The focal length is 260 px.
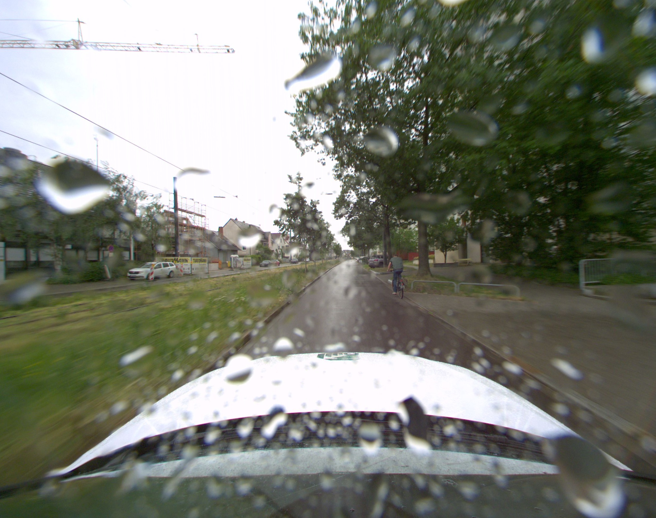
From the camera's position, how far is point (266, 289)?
9021mm

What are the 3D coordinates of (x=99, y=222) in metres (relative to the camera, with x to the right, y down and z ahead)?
(-17.30, -2.76, 19.78)

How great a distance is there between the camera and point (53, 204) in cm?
1831

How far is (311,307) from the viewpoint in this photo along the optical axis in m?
7.85

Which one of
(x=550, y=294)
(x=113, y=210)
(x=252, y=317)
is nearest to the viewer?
(x=252, y=317)

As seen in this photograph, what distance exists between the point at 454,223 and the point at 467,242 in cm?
456

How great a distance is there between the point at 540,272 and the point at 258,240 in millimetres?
67172

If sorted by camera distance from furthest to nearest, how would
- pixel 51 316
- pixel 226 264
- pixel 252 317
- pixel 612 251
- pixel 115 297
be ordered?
pixel 226 264 → pixel 115 297 → pixel 612 251 → pixel 51 316 → pixel 252 317

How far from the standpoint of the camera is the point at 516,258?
13.4 m

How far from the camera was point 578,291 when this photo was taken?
9.10 m

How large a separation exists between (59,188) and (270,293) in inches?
783

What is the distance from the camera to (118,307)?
879 centimetres

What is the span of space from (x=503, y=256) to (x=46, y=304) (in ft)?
68.4

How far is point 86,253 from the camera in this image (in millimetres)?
21396

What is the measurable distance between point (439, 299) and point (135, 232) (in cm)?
2655

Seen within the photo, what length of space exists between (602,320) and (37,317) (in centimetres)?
1459

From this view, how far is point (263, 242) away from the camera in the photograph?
74.3 m

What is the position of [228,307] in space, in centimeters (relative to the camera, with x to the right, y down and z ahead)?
(-232, 113, 606)

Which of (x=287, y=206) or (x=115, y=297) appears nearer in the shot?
(x=115, y=297)

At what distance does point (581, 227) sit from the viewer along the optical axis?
9364mm

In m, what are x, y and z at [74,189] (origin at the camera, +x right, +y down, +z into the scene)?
(-18.91, -5.11, 19.51)

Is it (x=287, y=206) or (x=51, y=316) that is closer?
(x=51, y=316)

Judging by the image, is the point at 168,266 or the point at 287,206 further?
the point at 168,266
